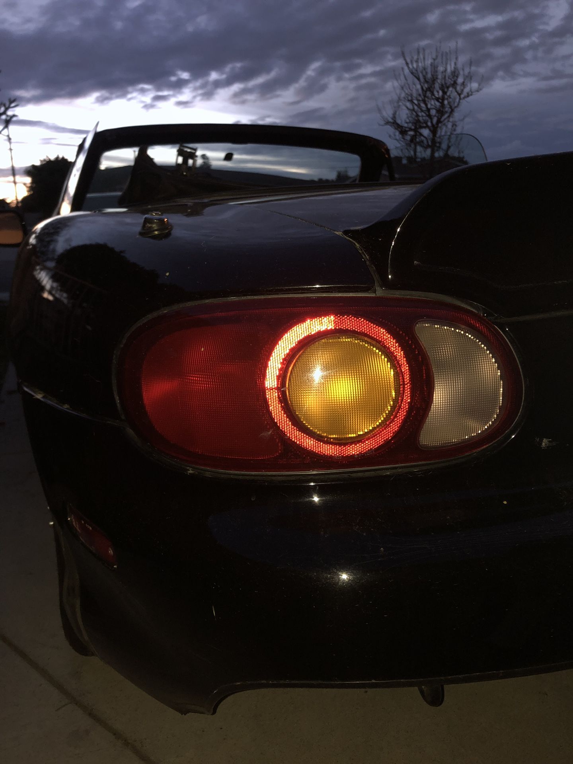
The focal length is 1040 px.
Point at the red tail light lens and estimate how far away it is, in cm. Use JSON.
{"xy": [318, 382], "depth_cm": 95.1}
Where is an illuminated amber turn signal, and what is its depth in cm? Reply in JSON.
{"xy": [342, 386], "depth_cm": 95.2}
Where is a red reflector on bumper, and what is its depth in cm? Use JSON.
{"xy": [92, 537], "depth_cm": 105.3}
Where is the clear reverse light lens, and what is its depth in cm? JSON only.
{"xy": [458, 386], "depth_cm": 96.4}
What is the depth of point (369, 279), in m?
0.954
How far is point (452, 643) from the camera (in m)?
0.931
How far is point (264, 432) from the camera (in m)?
0.968
